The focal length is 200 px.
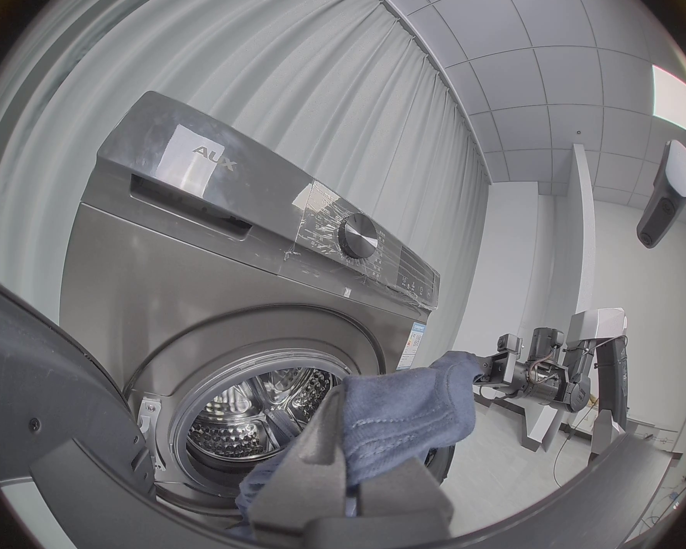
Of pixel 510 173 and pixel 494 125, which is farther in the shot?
pixel 510 173

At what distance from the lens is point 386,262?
0.314 m

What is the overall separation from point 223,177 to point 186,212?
4.7 centimetres

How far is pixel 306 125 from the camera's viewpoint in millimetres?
748

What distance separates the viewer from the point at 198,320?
17.1cm

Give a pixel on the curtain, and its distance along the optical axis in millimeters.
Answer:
(286,102), 659 millimeters

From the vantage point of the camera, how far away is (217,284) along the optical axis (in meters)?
0.177

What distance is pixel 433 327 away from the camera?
1.753 m

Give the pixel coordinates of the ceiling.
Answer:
[563, 78]

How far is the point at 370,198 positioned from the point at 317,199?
870 mm

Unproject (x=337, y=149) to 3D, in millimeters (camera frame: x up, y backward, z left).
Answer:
(593, -860, 29)

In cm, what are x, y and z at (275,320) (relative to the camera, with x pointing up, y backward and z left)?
(-5.5, -23.0, 8.2)

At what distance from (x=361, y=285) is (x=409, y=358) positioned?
0.840ft

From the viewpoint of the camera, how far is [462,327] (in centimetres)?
218.4

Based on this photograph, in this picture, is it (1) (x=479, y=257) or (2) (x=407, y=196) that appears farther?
(1) (x=479, y=257)

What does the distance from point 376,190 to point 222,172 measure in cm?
100.3

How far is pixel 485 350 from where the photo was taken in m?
1.922

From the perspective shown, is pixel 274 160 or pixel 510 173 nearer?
pixel 274 160

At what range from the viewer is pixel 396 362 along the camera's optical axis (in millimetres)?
392
